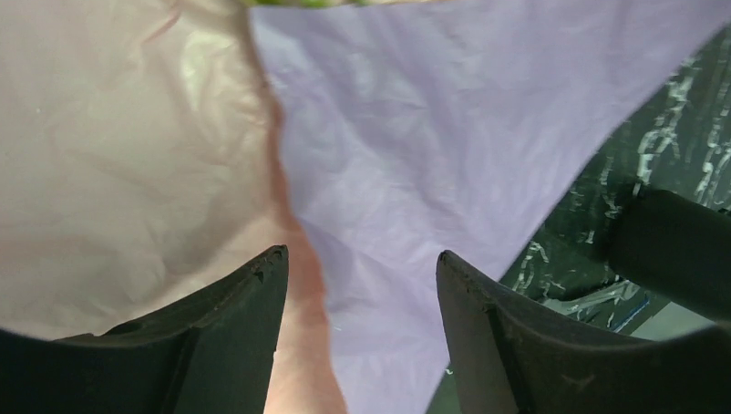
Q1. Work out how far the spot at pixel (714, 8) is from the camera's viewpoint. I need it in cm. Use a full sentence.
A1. Relative to the camera, the spot at pixel (714, 8) sits at a depth of 28.7 centimetres.

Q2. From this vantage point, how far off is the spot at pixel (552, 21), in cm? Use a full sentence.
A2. The distance from the camera to the spot at pixel (552, 21) is 21.9 centimetres.

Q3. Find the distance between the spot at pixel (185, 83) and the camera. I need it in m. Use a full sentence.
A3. Relative to the camera, the spot at pixel (185, 83) sits at a depth of 0.141 metres.

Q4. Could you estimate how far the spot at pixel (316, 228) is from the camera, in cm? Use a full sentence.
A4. Looking through the camera, the spot at pixel (316, 228) is about 20.0 centimetres away.

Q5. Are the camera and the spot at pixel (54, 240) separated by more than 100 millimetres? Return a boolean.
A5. true

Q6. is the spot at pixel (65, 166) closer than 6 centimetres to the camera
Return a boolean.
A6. false

